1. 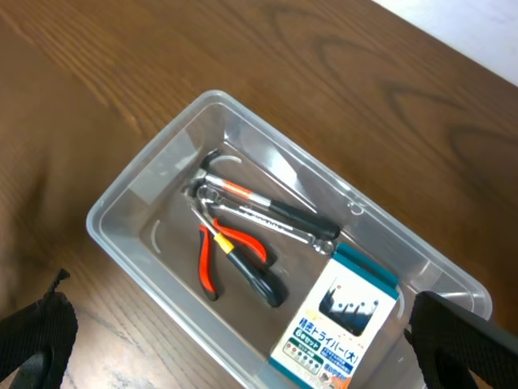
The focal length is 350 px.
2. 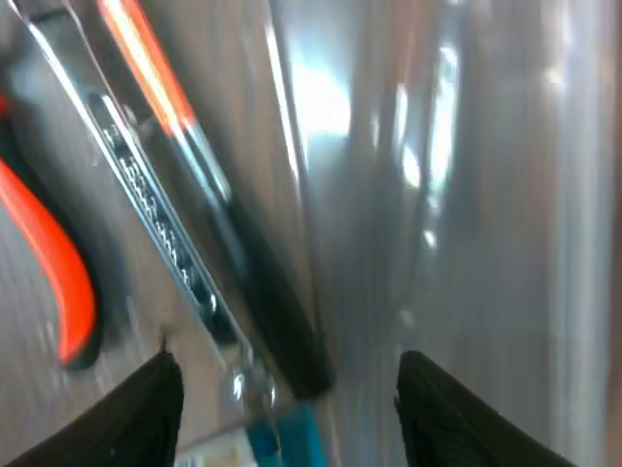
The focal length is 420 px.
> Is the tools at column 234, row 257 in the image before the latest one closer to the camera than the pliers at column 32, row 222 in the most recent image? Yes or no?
no
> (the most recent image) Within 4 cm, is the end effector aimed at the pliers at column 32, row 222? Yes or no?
no
